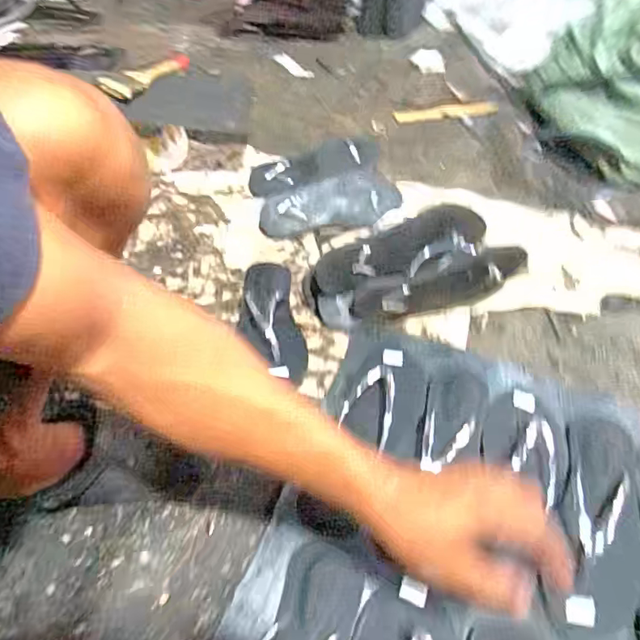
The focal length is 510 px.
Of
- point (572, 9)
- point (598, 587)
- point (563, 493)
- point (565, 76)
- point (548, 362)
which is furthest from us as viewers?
point (572, 9)

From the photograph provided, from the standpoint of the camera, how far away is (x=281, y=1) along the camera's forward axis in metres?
1.569

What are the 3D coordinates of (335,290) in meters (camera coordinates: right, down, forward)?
(0.022, -0.042, 0.718)

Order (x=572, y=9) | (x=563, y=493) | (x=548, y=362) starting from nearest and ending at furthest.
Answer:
(x=563, y=493) → (x=548, y=362) → (x=572, y=9)

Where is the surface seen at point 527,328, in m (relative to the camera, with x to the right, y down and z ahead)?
(0.298, 0.011, 0.724)

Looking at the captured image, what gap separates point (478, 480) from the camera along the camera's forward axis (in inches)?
15.67

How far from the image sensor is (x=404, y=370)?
2.121ft

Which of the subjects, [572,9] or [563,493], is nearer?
[563,493]

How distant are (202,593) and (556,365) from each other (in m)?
0.506

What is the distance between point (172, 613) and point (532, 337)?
550 millimetres

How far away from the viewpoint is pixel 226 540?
21.16 inches

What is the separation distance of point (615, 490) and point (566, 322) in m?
0.263

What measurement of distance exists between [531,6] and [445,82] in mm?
422

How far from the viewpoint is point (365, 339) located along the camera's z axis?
0.692 m

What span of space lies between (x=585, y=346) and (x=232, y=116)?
0.668m

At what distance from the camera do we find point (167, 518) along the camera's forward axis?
54.5cm

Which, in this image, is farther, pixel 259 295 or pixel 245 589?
pixel 259 295

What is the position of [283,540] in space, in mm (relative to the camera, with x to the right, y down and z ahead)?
(-37, 227, 537)

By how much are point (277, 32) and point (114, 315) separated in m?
1.404

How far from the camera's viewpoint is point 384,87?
1320 millimetres

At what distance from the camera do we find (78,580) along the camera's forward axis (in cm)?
51.7

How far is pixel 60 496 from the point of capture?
1.700 feet

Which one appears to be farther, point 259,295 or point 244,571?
point 259,295
